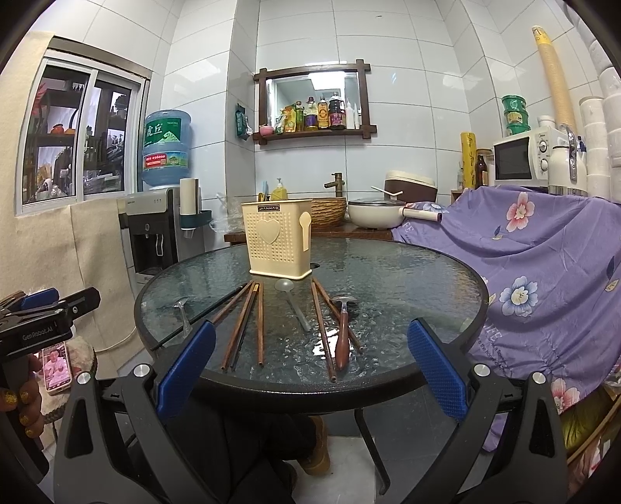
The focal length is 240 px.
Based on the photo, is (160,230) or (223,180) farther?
(223,180)

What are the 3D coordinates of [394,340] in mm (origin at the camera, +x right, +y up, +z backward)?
(101, -107, -257)

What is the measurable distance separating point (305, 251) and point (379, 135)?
3.885 ft

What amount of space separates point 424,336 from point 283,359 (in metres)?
0.181

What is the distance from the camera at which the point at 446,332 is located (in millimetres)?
256

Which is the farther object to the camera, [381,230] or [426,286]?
[381,230]

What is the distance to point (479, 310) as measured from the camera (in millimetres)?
291

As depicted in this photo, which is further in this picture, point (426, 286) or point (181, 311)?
point (426, 286)

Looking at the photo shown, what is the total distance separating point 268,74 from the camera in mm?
1286

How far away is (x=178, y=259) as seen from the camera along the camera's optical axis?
3.276 ft

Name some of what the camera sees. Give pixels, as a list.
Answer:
- purple flowered cloth (543, 264)
- clear plastic spoon (284, 285)

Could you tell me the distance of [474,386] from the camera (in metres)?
0.056

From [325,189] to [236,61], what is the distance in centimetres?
100.8

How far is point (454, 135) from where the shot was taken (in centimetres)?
122.8

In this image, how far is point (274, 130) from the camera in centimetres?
133.6

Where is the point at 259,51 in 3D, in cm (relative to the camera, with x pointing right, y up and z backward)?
(-36.7, 145.6, -126.9)

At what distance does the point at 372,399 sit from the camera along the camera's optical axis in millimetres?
182

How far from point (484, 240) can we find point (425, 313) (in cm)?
64.9
